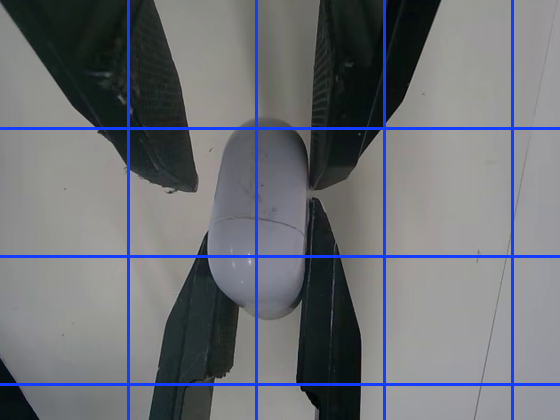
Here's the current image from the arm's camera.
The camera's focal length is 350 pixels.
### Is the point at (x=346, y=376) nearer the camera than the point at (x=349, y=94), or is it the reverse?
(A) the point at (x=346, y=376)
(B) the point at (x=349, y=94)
B

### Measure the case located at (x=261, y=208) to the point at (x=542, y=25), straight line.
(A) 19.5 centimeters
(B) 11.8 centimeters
A

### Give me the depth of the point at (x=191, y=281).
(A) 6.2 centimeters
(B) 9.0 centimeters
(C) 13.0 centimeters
B

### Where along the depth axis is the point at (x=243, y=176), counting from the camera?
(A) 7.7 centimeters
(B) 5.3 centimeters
A

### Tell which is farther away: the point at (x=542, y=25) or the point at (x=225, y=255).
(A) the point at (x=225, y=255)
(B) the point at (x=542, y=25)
B

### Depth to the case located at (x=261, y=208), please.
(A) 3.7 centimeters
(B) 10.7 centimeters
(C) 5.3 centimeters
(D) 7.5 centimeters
D

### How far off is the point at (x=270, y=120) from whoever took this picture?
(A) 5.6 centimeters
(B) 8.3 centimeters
B

